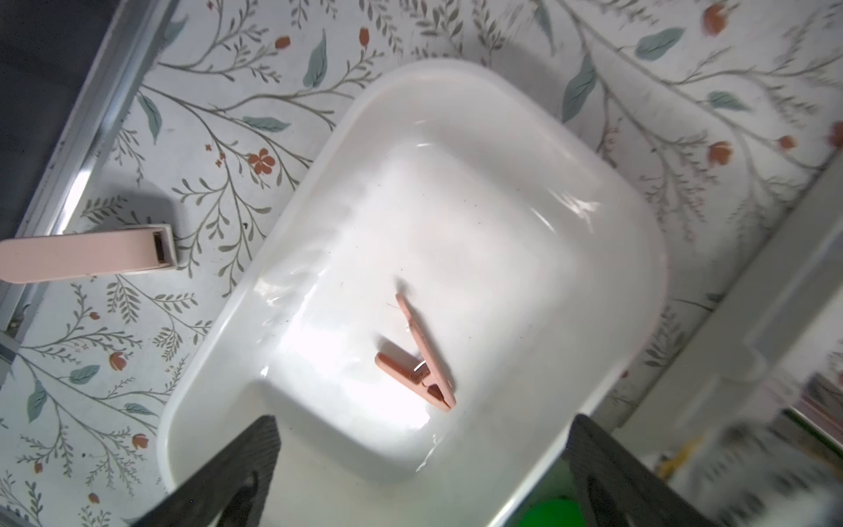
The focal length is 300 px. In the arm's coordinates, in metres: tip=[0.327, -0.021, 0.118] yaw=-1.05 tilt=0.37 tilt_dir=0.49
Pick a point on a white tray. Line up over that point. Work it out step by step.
White tray: at (455, 196)
Where the gripper would land: (420, 334)
Error right in the image ≈ 0.023 m
Error up in the image ≈ 0.080 m
Image right, in the arm's axes = (cos(yaw), sin(yaw)) = (cos(-1.05), sin(-1.05)) = (0.498, -0.867)
Image up, in the arm's axes = (-sin(yaw), cos(yaw)) = (0.867, 0.498)
Move = error right × image right + error up × image up = 0.023 × (0.498, -0.867) + 0.080 × (0.867, 0.498) = (0.081, 0.020) m
Target = tip + move = (0.327, -0.021) + (0.081, 0.020) = (0.408, -0.001) m
Length of the move = √(0.081² + 0.020²) = 0.083 m
Lined up before moving (within 0.02 m)? 0.083 ≥ 0.02, so no
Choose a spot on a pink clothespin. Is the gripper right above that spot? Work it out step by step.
Pink clothespin: at (426, 379)
Where the gripper would land: (420, 334)
Error right in the image ≈ 0.004 m
Error up in the image ≈ -0.028 m
Image right, in the arm's axes = (cos(yaw), sin(yaw)) = (cos(-1.05), sin(-1.05)) = (0.498, -0.867)
Image up, in the arm's axes = (-sin(yaw), cos(yaw)) = (0.867, 0.498)
Move = error right × image right + error up × image up = 0.004 × (0.498, -0.867) + (-0.028) × (0.867, 0.498) = (-0.022, -0.017) m
Target = tip + move = (0.327, -0.021) + (-0.022, -0.017) = (0.305, -0.038) m
Length of the move = √((-0.022)² + (-0.017)²) = 0.028 m
Lined up (within 0.02 m)? 0.028 ≥ 0.02, so no
